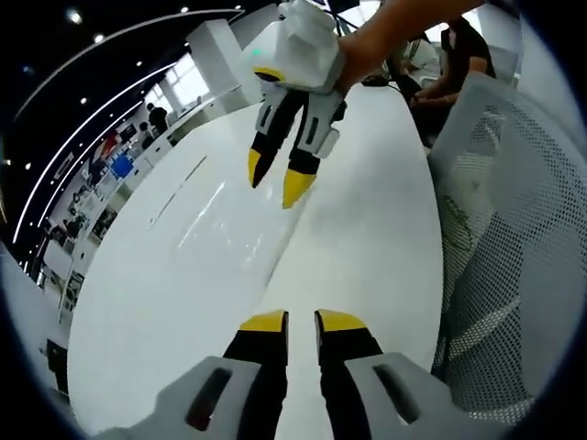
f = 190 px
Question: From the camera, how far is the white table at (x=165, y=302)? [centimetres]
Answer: 23.6 cm

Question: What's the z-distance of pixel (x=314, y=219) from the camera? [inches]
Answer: 9.7 in

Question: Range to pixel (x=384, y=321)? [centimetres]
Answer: 14.5 cm

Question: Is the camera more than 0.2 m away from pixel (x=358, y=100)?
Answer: Yes

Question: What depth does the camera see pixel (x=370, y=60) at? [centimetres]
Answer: 13.3 cm

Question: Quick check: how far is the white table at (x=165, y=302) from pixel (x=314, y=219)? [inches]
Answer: 10.6 in

